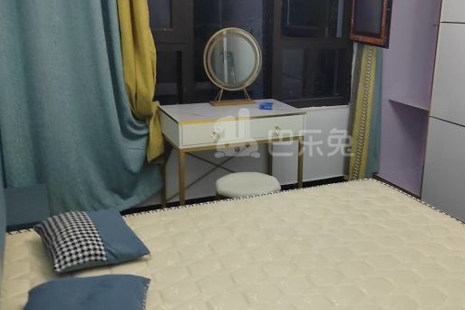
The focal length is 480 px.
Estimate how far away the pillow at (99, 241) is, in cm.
191.0
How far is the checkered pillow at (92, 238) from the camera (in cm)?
191.0
